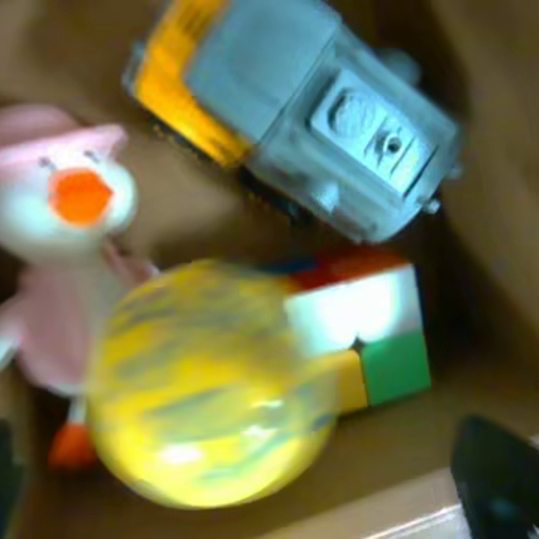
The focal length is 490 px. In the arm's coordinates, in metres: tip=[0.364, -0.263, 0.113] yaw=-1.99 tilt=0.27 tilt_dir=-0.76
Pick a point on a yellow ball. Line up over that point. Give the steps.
Yellow ball: at (208, 381)
Going straight down, the gripper lands at: (226, 375)
Offset right in the picture ≈ -0.004 m
Offset up in the picture ≈ -0.002 m
Picture right, in the arm's axes = (cos(yaw), sin(yaw)) = (cos(-1.99), sin(-1.99)) = (-0.407, -0.913)
Picture up, in the arm's axes = (-sin(yaw), cos(yaw)) = (0.913, -0.407)
Move = offset right × picture right + offset up × picture up = -0.004 × (-0.407, -0.913) + (-0.002) × (0.913, -0.407) = (0.000, 0.004) m
Goal = tip + move = (0.364, -0.263) + (0.000, 0.004) = (0.364, -0.259) m
Distance to move = √(0.000² + 0.004²) = 0.004 m
Lined up before moving (within 0.02 m)? 0.004 < 0.02, so yes
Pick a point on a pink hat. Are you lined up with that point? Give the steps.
Pink hat: at (18, 132)
Going straight down, the gripper lands at: (226, 375)
Offset right in the picture ≈ -0.062 m
Offset up in the picture ≈ 0.063 m
Picture right, in the arm's axes = (cos(yaw), sin(yaw)) = (cos(-1.99), sin(-1.99)) = (-0.407, -0.913)
Picture up, in the arm's axes = (-sin(yaw), cos(yaw)) = (0.913, -0.407)
Move = offset right × picture right + offset up × picture up = -0.062 × (-0.407, -0.913) + 0.063 × (0.913, -0.407) = (0.083, 0.031) m
Goal = tip + move = (0.364, -0.263) + (0.083, 0.031) = (0.447, -0.232) m
Distance to move = √(0.083² + 0.031²) = 0.089 m
Lined up (within 0.02 m)? 0.089 ≥ 0.02, so no
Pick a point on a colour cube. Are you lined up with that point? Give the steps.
Colour cube: at (378, 337)
Going straight down, the gripper lands at: (226, 375)
Offset right in the picture ≈ 0.055 m
Offset up in the picture ≈ -0.004 m
Picture right, in the arm's axes = (cos(yaw), sin(yaw)) = (cos(-1.99), sin(-1.99)) = (-0.407, -0.913)
Picture up, in the arm's axes = (-sin(yaw), cos(yaw)) = (0.913, -0.407)
Move = offset right × picture right + offset up × picture up = 0.055 × (-0.407, -0.913) + (-0.004) × (0.913, -0.407) = (-0.026, -0.049) m
Goal = tip + move = (0.364, -0.263) + (-0.026, -0.049) = (0.338, -0.312) m
Distance to move = √((-0.026)² + (-0.049)²) = 0.055 m
Lined up (within 0.02 m)? 0.055 ≥ 0.02, so no
